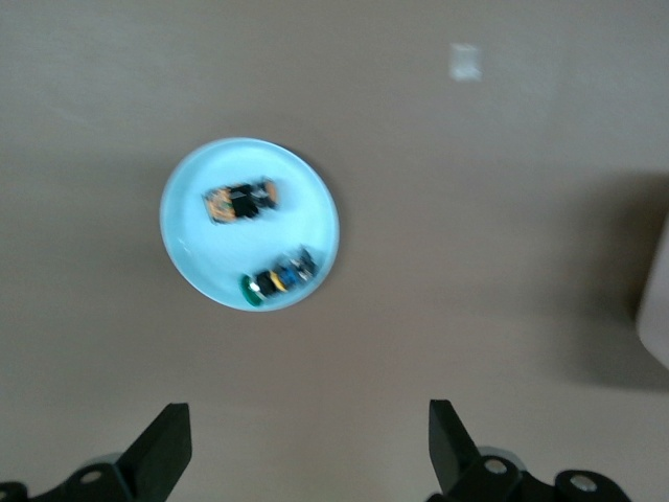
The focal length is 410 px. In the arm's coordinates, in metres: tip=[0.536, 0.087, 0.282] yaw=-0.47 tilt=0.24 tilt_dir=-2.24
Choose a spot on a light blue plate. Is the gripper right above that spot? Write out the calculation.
Light blue plate: at (210, 253)
Where the gripper would land: (340, 227)
Gap right in the picture ≈ -0.145 m
Gap up in the picture ≈ -0.028 m
Picture right, in the arm's axes = (cos(yaw), sin(yaw)) = (cos(-0.47), sin(-0.47)) = (0.892, -0.453)
Picture up, in the arm's axes = (-sin(yaw), cos(yaw)) = (0.453, 0.892)
Move = gap right * picture right + gap up * picture up = -0.145 * (0.892, -0.453) + (-0.028) * (0.453, 0.892) = (-0.142, 0.041) m
Target = tip + move = (0.536, 0.087) + (-0.142, 0.041) = (0.394, 0.128) m
Distance to move = sqrt((-0.142)^2 + 0.041^2) = 0.148 m
Lined up (within 0.02 m)? 0.148 >= 0.02, so no
